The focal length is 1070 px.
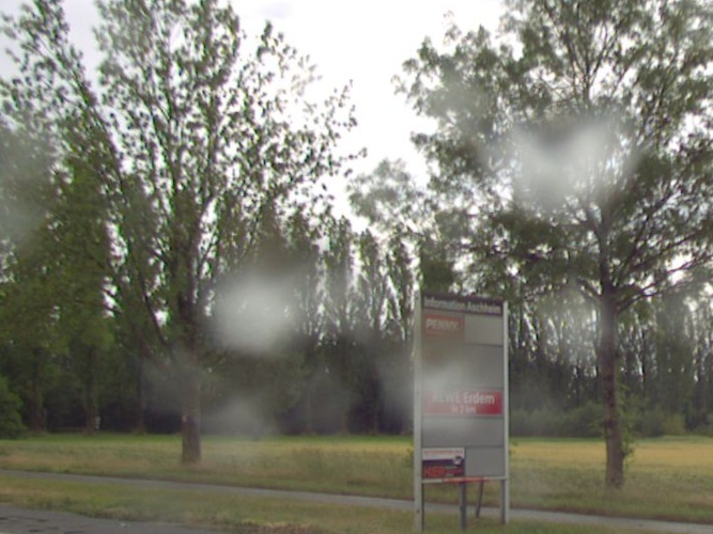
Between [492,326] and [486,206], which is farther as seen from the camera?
[486,206]

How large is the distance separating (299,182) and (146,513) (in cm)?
1923

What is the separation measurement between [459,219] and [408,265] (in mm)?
1761

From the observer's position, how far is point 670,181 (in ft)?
55.8

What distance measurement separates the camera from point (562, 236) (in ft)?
59.1

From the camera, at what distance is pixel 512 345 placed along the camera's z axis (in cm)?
1573

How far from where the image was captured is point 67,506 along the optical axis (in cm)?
2142

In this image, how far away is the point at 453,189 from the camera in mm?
21069

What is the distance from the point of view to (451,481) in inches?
584

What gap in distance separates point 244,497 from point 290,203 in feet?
32.7

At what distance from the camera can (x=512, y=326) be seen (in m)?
15.9

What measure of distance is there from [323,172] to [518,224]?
15684mm

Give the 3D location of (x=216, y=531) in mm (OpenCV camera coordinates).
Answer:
(-2150, 4030, 16945)

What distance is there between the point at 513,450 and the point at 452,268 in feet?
18.1

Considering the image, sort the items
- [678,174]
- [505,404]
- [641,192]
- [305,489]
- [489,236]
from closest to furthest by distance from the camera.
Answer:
1. [505,404]
2. [678,174]
3. [641,192]
4. [489,236]
5. [305,489]

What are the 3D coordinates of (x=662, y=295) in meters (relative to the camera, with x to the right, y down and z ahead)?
(7.29, 0.60, 24.74)

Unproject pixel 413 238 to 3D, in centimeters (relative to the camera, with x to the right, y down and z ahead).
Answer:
(112, -52, 2030)

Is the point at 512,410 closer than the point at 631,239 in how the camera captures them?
Yes

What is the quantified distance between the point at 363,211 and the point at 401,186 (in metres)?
1.43

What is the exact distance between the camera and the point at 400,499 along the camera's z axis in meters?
22.8

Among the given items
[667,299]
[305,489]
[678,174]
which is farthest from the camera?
[305,489]

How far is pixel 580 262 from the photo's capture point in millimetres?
17545

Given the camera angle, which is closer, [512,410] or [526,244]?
[512,410]
